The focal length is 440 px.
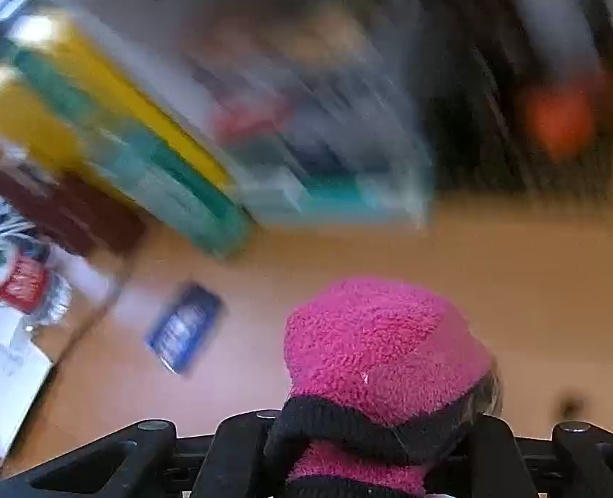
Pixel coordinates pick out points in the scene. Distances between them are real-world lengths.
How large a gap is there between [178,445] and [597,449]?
0.089m

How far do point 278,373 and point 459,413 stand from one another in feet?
0.842

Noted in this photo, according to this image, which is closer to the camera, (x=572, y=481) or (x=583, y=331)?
(x=572, y=481)

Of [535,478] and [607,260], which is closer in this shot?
[535,478]

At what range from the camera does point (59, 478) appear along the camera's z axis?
0.068 metres

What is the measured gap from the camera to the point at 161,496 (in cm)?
7.7

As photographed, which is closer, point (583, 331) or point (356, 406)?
point (356, 406)

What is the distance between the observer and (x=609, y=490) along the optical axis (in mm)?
54

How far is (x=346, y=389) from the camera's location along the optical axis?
0.083 meters

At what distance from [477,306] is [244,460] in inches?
8.72

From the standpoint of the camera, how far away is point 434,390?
8.4 cm

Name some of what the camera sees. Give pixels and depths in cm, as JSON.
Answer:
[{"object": "pink cloth", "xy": [382, 344], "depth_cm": 8.8}]

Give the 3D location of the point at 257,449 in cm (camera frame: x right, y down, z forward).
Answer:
(-1.1, 4.0, 8.2)

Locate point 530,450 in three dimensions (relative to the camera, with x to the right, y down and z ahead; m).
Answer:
(0.047, 0.043, 0.079)

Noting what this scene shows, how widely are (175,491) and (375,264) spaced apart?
0.266 metres

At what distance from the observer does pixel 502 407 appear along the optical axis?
8.67 inches

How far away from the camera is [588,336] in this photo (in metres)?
0.209

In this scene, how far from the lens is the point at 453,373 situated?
88mm
